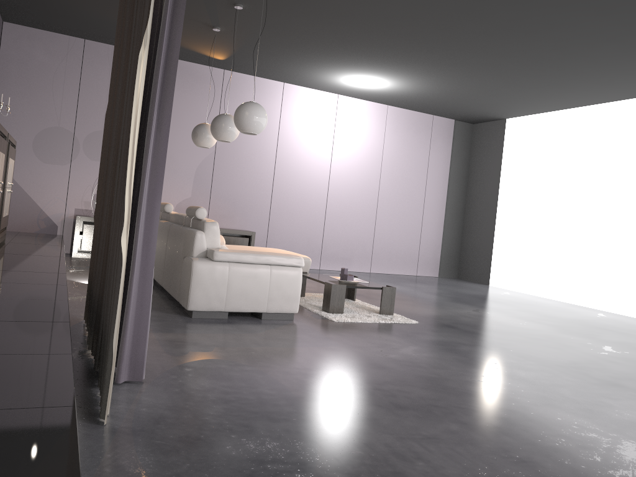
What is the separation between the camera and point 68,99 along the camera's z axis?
7603 millimetres

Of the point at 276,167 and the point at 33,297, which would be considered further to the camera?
the point at 276,167

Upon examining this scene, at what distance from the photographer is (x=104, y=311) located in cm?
244

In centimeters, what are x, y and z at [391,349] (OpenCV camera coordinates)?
(52, 98, 387)

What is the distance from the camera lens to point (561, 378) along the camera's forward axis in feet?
11.7

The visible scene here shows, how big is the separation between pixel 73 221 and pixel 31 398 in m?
6.75

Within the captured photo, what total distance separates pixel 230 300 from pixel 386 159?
605 centimetres

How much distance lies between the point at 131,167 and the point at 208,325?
7.08 feet

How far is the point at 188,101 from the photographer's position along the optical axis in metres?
8.30

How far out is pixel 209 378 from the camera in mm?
2790

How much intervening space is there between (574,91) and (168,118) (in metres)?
6.76

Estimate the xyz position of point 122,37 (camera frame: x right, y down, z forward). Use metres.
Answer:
(-1.18, -1.05, 3.32)

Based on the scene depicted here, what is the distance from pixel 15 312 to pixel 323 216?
7.02 metres

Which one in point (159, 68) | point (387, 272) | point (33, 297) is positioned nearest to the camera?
point (159, 68)

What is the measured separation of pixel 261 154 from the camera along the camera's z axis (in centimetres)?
882

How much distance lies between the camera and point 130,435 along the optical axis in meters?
2.02

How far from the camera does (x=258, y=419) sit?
2.31 m

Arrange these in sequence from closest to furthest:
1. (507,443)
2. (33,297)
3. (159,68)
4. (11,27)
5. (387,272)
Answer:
(507,443) < (159,68) < (33,297) < (11,27) < (387,272)

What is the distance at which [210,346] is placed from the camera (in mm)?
3421

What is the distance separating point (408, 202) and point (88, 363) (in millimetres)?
7825

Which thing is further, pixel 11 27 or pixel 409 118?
pixel 409 118

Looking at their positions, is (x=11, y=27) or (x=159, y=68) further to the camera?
(x=11, y=27)

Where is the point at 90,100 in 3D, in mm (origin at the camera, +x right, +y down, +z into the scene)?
(-3188, -1550, 7726)
